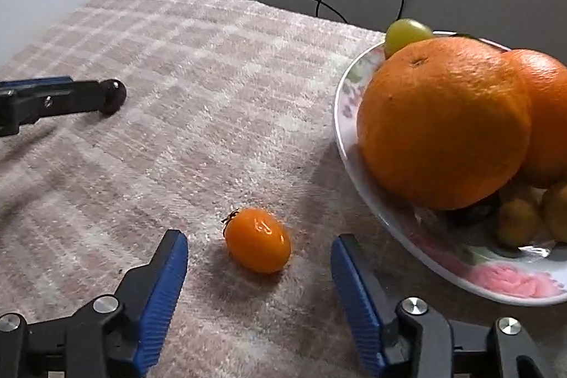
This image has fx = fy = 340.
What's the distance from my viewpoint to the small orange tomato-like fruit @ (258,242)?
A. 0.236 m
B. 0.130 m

B

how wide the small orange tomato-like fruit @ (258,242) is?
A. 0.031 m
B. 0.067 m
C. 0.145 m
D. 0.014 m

A

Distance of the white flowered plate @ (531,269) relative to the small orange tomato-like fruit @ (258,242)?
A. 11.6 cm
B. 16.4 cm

A

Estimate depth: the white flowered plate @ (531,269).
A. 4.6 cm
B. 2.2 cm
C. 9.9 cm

C

